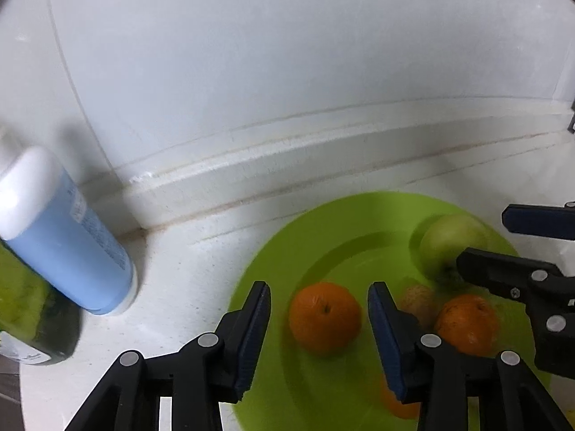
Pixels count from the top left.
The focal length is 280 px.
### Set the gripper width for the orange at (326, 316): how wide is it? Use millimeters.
38 mm

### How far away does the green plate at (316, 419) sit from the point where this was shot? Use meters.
0.122 m

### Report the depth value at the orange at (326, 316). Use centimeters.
13.0 cm

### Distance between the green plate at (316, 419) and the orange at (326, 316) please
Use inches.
2.5 in

